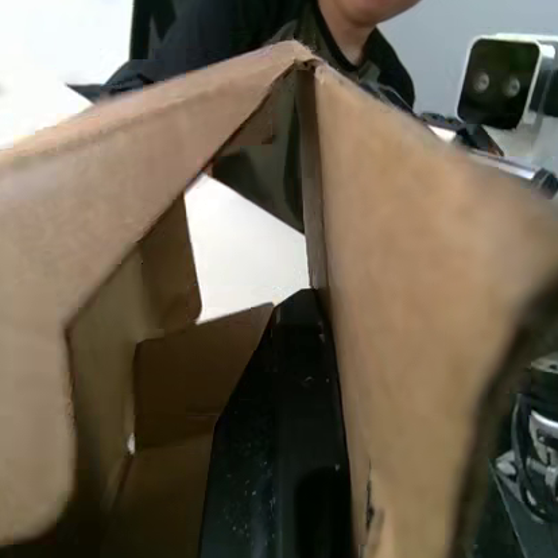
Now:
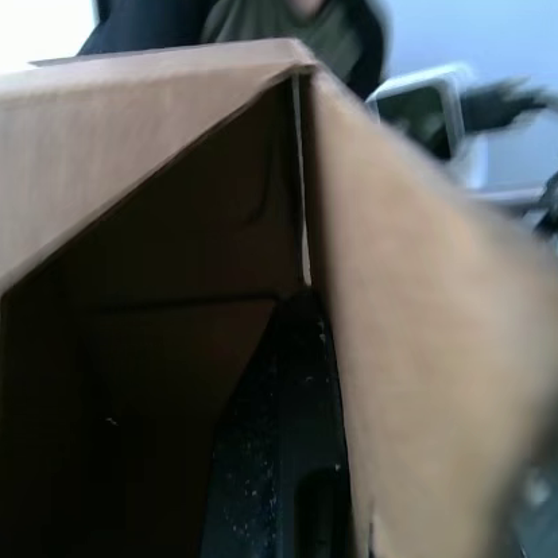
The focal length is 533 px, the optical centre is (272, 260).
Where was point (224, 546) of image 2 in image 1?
on the gripper
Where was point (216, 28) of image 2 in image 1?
hidden
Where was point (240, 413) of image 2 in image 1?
on the gripper
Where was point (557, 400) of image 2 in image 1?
on the gripper
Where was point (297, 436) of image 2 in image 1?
on the gripper
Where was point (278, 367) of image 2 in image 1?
on the gripper
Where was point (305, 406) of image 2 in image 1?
on the gripper
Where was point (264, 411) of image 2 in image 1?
on the gripper
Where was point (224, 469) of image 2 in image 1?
on the gripper
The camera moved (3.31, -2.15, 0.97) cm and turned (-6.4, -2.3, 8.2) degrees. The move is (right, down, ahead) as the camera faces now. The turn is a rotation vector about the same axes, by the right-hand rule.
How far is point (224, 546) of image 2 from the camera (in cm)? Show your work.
In image 1: it moves with the camera, so can't triangulate
Depth by eye ≈ 5.5 cm
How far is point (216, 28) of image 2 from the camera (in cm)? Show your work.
In image 1: hidden, so can't triangulate
Depth by eye ≈ 82.4 cm
